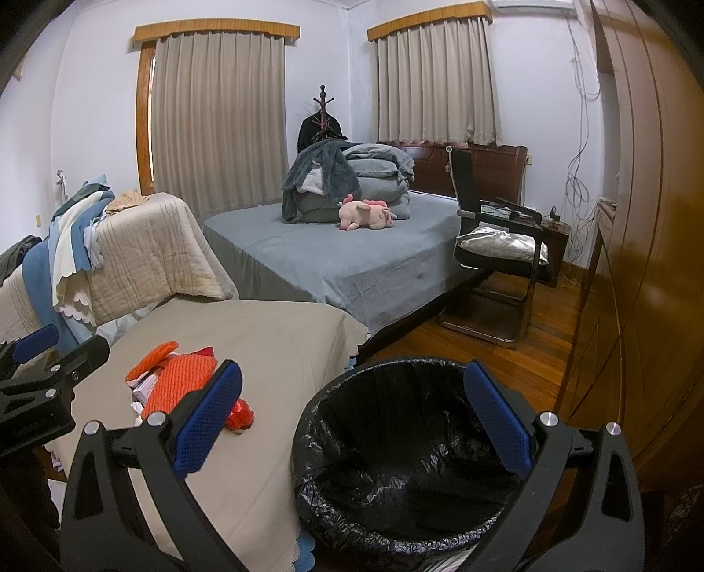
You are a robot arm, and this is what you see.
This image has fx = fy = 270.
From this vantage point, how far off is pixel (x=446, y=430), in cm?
about 42.8 cm

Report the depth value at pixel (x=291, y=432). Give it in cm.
about 34.6 cm

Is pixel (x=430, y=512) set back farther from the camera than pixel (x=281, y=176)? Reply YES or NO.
NO

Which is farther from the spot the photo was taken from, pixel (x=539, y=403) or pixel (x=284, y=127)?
pixel (x=284, y=127)

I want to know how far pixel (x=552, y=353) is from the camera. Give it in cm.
about 110.2 cm

